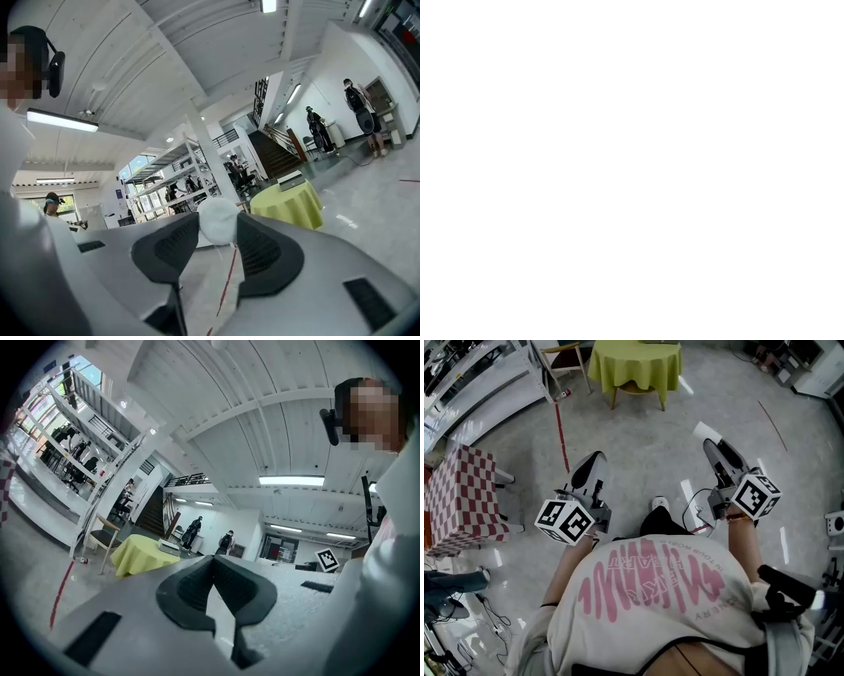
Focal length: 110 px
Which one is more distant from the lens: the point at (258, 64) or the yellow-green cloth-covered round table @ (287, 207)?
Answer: The point at (258, 64)
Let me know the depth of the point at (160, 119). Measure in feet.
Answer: 8.1 ft
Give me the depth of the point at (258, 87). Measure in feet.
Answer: 12.6 ft
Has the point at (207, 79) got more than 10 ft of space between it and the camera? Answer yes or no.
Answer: No
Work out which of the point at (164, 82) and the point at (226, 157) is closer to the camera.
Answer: The point at (164, 82)
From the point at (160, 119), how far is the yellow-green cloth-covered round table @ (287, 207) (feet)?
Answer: 9.5 ft
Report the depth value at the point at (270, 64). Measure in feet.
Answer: 5.3 ft
